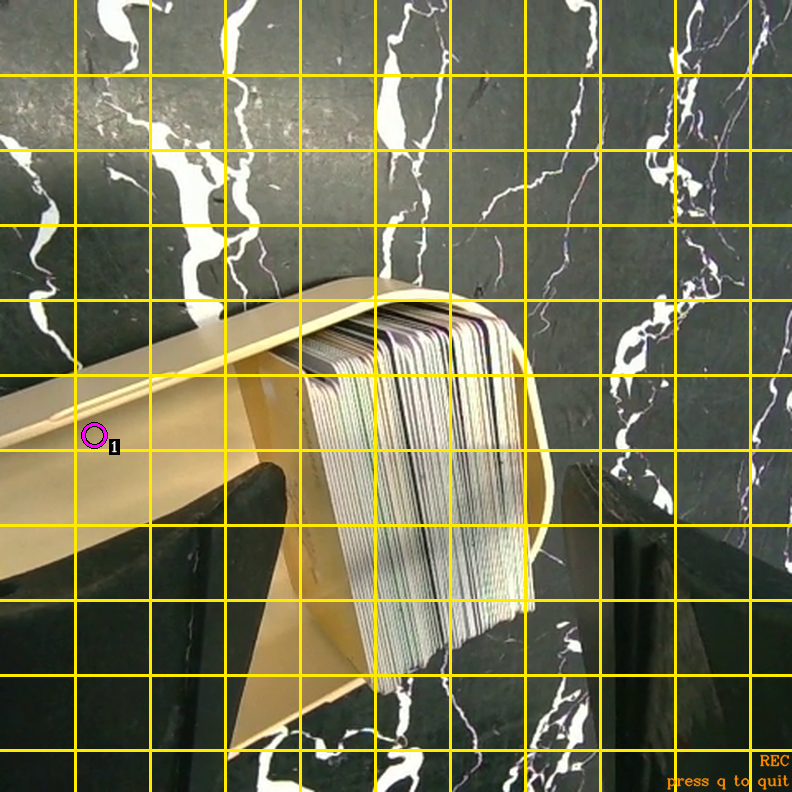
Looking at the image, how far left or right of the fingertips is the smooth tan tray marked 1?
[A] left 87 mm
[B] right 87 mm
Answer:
A
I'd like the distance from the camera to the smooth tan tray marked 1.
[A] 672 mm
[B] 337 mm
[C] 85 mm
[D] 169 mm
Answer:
D
